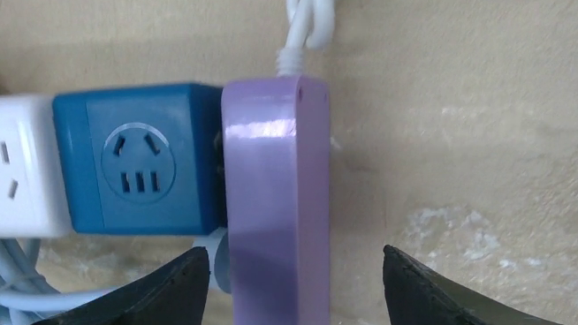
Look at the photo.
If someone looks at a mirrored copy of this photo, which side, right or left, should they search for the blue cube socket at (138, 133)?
Right
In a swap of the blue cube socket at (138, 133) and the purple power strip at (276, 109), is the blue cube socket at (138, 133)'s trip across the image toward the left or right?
Right
